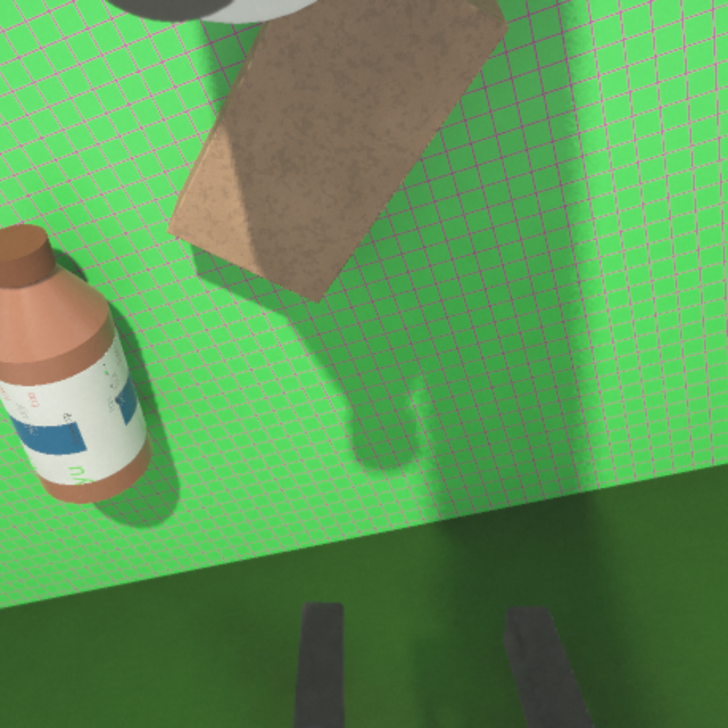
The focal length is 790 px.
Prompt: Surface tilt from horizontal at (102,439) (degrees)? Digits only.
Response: 40

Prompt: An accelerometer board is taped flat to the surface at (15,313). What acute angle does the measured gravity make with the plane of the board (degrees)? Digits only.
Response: 57

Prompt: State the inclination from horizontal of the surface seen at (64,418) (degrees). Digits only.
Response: 16

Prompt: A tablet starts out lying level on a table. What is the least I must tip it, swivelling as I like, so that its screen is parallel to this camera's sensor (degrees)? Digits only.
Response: 40

